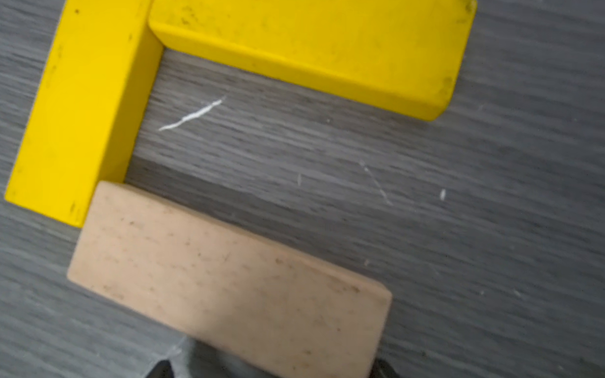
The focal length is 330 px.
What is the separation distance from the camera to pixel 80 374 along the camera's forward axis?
0.341 ft

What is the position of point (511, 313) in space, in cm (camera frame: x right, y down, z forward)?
(5.8, 3.2, 9.6)

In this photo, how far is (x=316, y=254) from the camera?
0.101 meters

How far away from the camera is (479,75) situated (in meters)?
0.102

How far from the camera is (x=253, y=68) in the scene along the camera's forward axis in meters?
0.102

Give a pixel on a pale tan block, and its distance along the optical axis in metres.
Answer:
(232, 287), 0.088 metres

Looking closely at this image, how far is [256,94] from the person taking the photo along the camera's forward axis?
0.106 m

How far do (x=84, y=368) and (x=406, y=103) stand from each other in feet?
0.417

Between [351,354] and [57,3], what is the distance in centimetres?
15.0

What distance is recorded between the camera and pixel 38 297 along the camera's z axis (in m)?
0.107

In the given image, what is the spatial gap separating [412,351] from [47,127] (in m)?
0.124

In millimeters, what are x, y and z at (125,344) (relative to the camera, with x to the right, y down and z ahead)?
(-58, 47, 103)

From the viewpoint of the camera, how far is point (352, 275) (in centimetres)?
8.7

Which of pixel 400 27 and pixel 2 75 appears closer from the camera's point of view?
pixel 400 27

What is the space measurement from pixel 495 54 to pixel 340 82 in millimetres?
49

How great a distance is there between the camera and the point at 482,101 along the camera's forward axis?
0.101 metres
